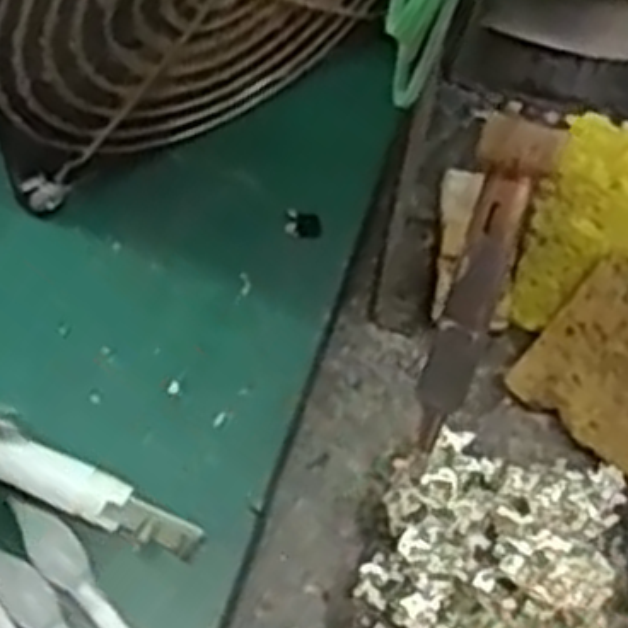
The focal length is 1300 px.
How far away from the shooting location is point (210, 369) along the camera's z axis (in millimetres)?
313

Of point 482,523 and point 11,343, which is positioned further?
point 11,343

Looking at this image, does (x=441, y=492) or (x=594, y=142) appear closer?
(x=441, y=492)

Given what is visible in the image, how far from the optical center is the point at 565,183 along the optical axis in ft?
1.038

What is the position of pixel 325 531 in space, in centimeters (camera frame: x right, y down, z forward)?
(0.2, 4.7, 28.8)

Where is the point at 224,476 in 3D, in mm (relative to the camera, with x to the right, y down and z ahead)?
(-21, 38, 304)

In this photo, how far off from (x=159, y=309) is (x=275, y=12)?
7.7 cm

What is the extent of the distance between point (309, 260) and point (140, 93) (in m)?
0.060

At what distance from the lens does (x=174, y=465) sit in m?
0.304

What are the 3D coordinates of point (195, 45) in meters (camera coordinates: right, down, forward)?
(-0.027, -0.062, 0.297)

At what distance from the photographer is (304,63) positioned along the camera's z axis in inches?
13.03

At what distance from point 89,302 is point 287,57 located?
7.9cm

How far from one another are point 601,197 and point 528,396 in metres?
0.054

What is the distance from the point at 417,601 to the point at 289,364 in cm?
6.4

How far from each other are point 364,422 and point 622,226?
0.077m

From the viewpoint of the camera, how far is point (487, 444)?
0.296 m

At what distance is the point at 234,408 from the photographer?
309 mm

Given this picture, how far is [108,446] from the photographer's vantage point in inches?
11.99

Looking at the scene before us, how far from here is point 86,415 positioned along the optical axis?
307 millimetres

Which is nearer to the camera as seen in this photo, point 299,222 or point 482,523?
point 482,523

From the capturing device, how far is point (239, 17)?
0.976 feet
